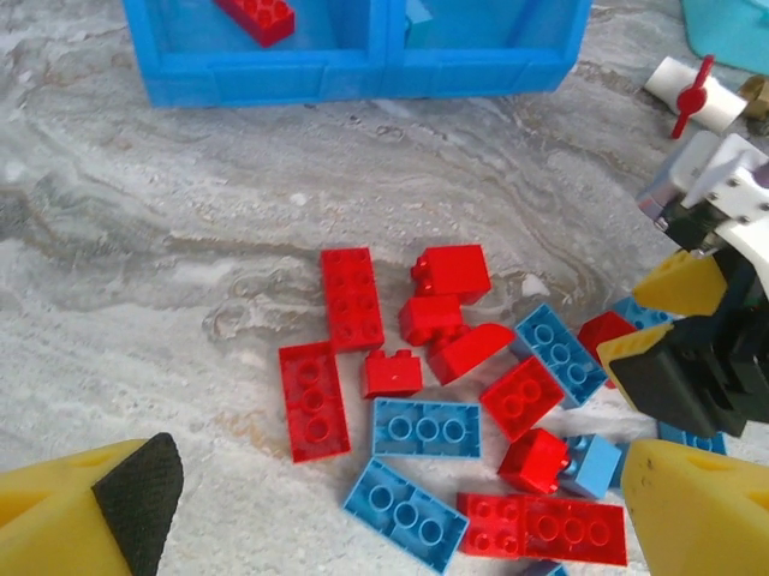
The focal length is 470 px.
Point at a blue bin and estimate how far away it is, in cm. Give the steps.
Location: (351, 51)
Edges: (137, 53), (577, 53)
Size in the image = 577 - 137 = 440 px
Real size ≈ 30.1 cm
Depth = focal length · real size / size in the image = 470 · 30.1 / 440 = 32.2 cm
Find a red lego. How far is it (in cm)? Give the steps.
Location: (316, 419)
Edges: (303, 344), (322, 458)
Size in the image = √((322 - 303)² + (458 - 344)²) = 116 px
Real size ≈ 6.3 cm
Depth = focal length · real size / size in the image = 470 · 6.3 / 116 = 25.5 cm
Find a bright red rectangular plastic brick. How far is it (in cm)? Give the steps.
Location: (524, 395)
Edges: (505, 375), (539, 419)
Size in the image = √((539 - 505)² + (419 - 375)²) = 56 px
Real size ≈ 3.3 cm
Depth = focal length · real size / size in the image = 470 · 3.3 / 56 = 27.7 cm
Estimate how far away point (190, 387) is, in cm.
27.2
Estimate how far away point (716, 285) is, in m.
0.259
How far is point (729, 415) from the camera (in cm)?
21.9
